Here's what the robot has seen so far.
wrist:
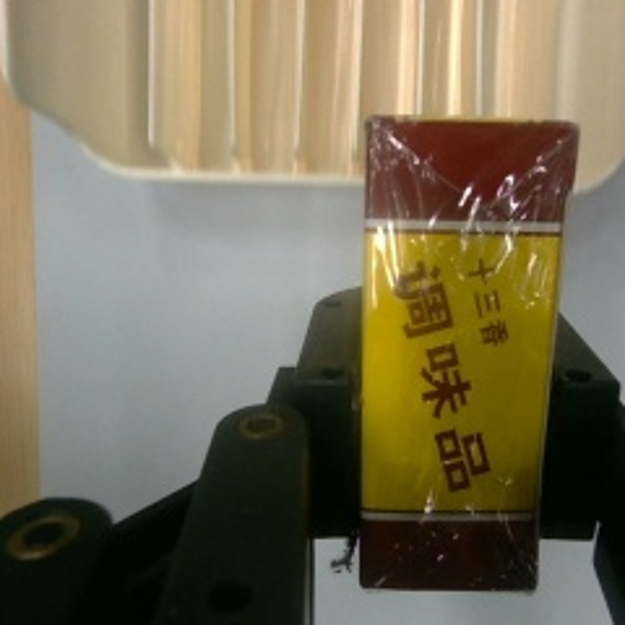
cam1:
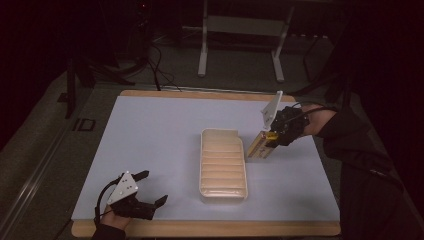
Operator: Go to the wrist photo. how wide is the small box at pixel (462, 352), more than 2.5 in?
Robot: No
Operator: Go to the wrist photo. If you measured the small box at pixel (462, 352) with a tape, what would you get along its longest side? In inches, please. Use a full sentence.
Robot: Measured end to end, the small box at pixel (462, 352) is approximately 2.6 in.
